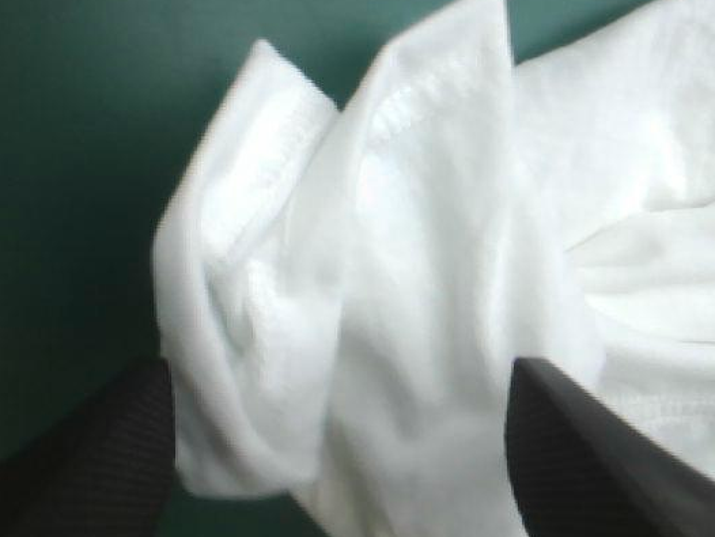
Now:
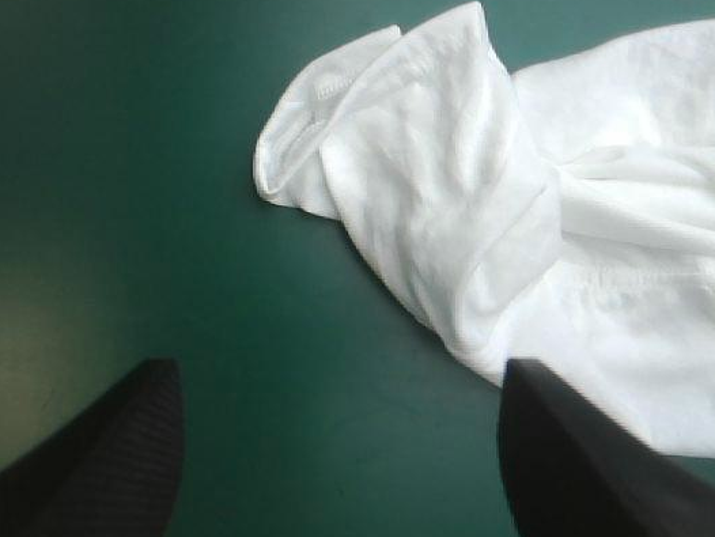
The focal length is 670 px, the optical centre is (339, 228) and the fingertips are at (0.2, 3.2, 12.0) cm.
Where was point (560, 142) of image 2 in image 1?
[556, 219]
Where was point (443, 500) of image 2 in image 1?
out of view
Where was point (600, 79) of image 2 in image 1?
[612, 96]
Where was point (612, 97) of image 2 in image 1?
[626, 121]
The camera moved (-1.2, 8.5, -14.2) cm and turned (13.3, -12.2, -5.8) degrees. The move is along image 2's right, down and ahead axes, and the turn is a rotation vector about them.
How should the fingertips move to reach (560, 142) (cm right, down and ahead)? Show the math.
In image 1: (556, 219)
Lens distortion: small
Corrected for the turn = (556, 219) rotated by (-13.3, 12.2, 5.8) degrees = (729, 418)
Parallax in y = 418 − 142 = 276 px
Pixels from centre = 418 − 228 = 190 px
Depth = (focal length × move down − pixels from centre × move ahead) ÷ parallax = (670 × 8.5 − 190 × (-14.2)) ÷ 276 = (5695 − (-2698)) ÷ 276 = 8393 ÷ 276 = 30.4 cm
Right of the camera = (x − centre x) × depth ÷ focal length = (560 − 339) × 30.4 ÷ 670 = 10.0 cm
Down from the camera = (y − centre y) × depth ÷ focal length = (142 − 228) × 30.4 ÷ 670 = -3.9 cm
From the fingertips = (right, down, depth) − fingertips = (10.0, -3.9, 30.4) − (0.2, 3.2, 12.0) = (9.8, -7.1, 18.4) cm
Between the fingers? no
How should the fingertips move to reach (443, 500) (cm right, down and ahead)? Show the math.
In image 1: out of view, so can't triangulate
Estimated depth ≈ 30.6 cm
Right of the camera = (x − centre x) × depth ÷ focal length = (443 − 339) × 30.6 ÷ 670 = 4.7 cm
Down from the camera = (y − centre y) × depth ÷ focal length = (500 − 228) × 30.6 ÷ 670 = 12.4 cm
From the fingertips = (right, down, depth) − fingertips = (4.7, 12.4, 30.6) − (0.2, 3.2, 12.0) = (4.5, 9.2, 18.6) cm
Between the fingers? no
